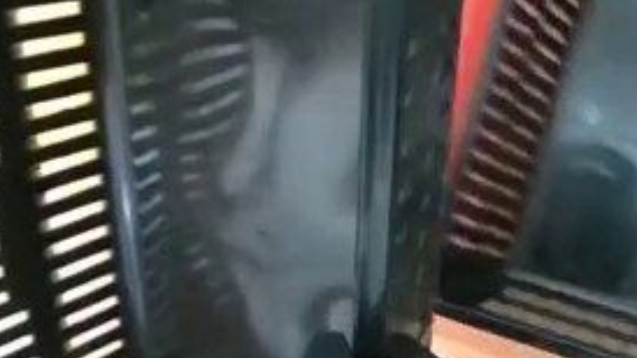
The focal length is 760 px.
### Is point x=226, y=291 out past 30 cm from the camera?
no

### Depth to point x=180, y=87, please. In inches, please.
~6.5 in

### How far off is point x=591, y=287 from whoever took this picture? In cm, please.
~24.7 cm

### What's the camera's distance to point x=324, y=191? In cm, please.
~15.7 cm

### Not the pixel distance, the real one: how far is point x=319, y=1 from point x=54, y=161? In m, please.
~0.069 m

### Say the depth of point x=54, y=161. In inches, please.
~6.5 in

